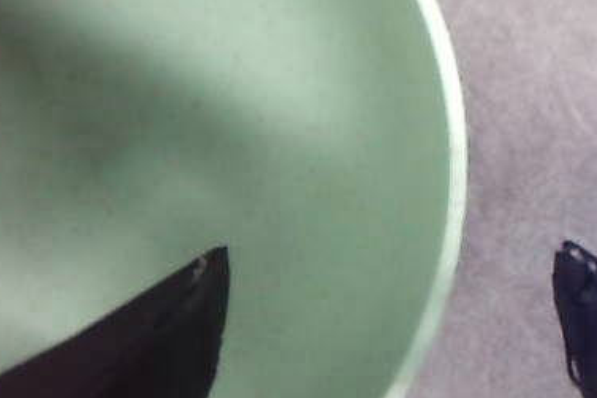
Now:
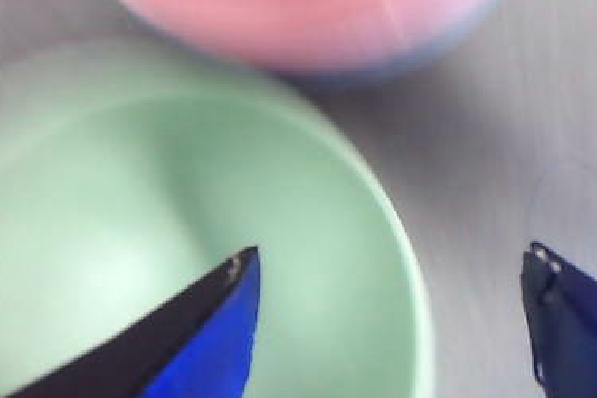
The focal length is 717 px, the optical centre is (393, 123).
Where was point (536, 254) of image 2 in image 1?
on the gripper
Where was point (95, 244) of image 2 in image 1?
out of view
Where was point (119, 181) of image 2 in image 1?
out of view
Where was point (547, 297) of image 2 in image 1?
on the gripper
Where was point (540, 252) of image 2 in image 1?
on the gripper
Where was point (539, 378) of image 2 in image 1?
on the gripper
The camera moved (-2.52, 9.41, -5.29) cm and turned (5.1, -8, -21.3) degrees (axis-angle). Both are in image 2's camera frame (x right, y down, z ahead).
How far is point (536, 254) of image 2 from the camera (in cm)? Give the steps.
Same point in image 1: it moves with the camera, so can't triangulate
Estimated depth ~ 11.2 cm
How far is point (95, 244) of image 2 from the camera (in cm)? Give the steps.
Same point in image 1: out of view, so can't triangulate
Estimated depth ~ 25.0 cm
